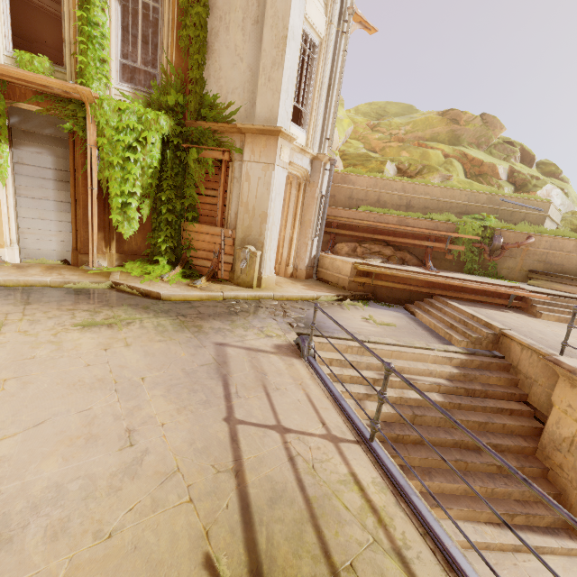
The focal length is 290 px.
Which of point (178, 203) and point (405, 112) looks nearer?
point (178, 203)

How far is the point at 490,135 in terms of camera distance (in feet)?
70.4

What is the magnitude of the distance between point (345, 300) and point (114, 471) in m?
8.05

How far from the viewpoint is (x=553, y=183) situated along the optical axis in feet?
66.9

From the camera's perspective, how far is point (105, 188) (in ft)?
26.4

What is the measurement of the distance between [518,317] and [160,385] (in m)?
9.55

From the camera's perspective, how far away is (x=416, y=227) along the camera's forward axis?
473 inches

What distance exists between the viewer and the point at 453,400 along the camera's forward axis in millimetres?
5680

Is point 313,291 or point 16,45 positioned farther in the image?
point 16,45

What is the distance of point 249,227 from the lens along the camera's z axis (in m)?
8.64

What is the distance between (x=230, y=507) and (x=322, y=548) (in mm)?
777

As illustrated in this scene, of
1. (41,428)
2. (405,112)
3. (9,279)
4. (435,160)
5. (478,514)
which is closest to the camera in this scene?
(41,428)

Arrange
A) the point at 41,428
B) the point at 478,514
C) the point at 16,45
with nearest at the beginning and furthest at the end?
the point at 41,428
the point at 478,514
the point at 16,45

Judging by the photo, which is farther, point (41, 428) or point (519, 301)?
point (519, 301)

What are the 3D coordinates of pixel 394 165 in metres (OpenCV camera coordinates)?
(6.09, -7.08, 16.59)

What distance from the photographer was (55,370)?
3.81 m

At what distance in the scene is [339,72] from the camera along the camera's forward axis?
9.81 meters

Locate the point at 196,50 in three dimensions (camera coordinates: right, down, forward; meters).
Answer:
(-2.56, -6.65, 8.08)

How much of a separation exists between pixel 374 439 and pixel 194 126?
908 cm

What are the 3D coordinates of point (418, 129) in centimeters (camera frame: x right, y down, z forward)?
(1009, -1232, 2234)

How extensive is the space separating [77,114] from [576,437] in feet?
41.2

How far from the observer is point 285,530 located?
2.26 meters

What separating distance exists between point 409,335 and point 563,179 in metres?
24.8
